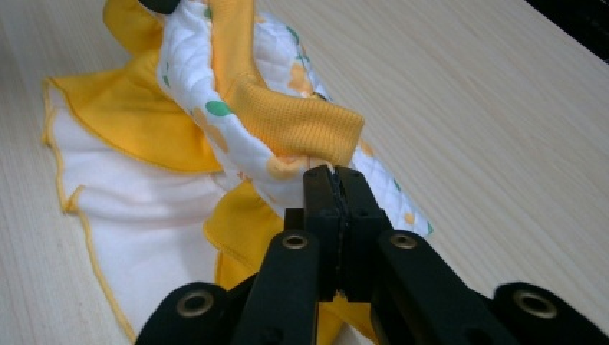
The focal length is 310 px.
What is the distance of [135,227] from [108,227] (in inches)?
0.57

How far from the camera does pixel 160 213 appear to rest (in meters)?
0.18

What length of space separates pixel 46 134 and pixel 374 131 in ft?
0.72

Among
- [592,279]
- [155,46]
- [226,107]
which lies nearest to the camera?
[226,107]

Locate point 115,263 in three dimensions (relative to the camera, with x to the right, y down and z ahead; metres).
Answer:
(-0.101, 0.049, 0.167)

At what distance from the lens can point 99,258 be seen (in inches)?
6.58

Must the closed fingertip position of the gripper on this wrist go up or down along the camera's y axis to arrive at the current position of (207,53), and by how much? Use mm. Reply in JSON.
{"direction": "up", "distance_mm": 53}

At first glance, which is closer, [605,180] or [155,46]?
[155,46]

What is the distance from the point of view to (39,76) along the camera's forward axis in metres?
0.22

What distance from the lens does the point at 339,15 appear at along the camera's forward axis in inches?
11.77

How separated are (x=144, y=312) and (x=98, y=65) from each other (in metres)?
0.18

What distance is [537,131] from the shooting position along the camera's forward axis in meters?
0.27

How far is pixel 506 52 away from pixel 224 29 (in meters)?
0.30

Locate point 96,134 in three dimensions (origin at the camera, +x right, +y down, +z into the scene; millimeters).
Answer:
(-134, -24, 200)

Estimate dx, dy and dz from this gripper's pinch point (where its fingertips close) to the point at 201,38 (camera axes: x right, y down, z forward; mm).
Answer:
(-51, -62, 17)

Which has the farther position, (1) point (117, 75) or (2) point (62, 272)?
(1) point (117, 75)

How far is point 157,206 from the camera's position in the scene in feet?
0.61

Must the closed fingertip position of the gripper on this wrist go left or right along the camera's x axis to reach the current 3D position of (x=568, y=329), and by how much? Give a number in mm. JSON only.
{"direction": "right", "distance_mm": 34}

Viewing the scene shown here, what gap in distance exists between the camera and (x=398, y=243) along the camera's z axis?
0.230 ft

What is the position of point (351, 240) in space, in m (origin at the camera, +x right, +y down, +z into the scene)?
(0.011, 0.017, 0.075)

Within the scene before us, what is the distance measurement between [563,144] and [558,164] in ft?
0.09

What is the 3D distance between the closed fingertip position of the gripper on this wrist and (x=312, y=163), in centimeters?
1.5

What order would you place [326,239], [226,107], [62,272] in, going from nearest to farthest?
1. [326,239]
2. [226,107]
3. [62,272]

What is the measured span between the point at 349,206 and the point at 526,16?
1.336ft

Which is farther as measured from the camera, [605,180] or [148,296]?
[605,180]

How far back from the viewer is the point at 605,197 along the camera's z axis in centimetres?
24.2

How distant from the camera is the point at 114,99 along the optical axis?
209mm
